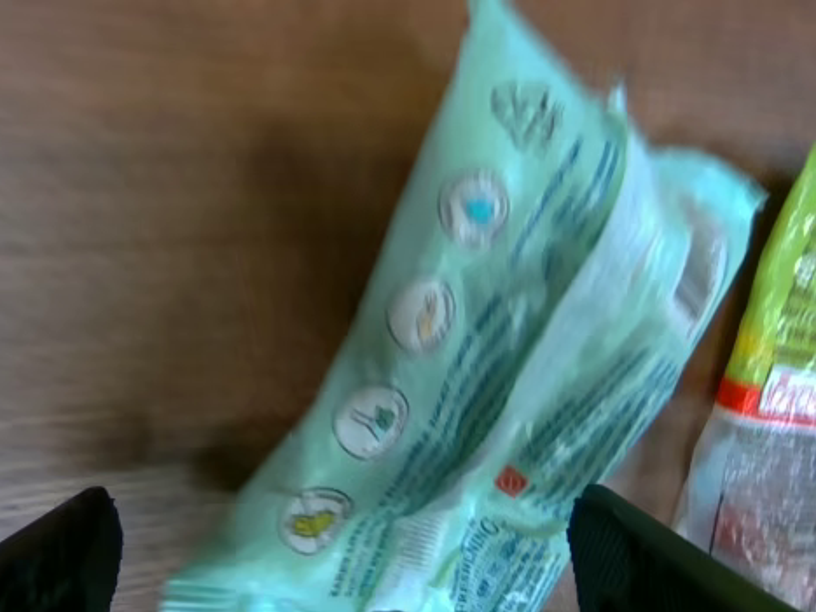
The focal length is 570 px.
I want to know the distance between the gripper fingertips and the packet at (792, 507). Approx. 126 mm.
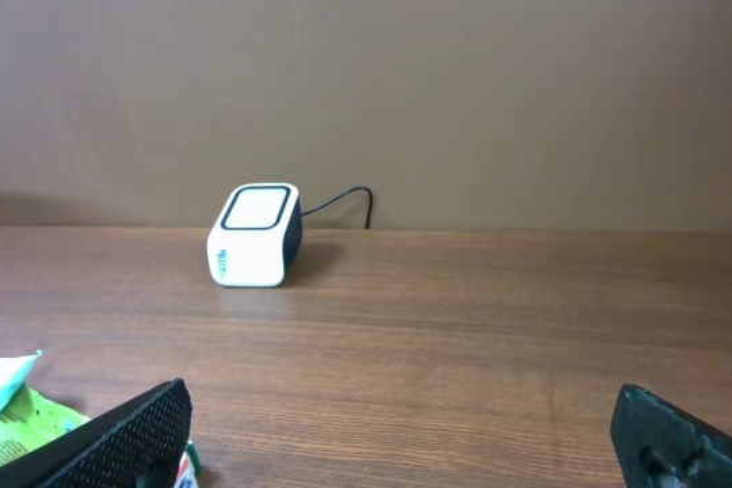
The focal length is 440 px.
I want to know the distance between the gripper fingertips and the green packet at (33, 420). Approx. 349 mm.
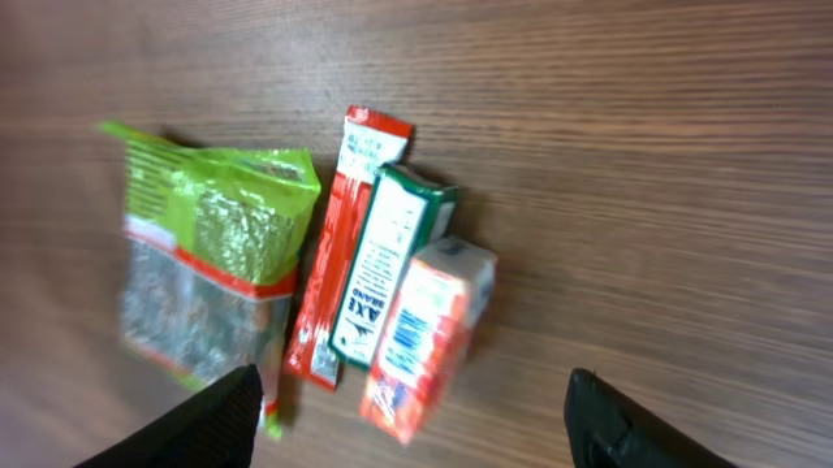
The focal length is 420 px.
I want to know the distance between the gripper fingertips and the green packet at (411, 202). Approx. 94 mm.
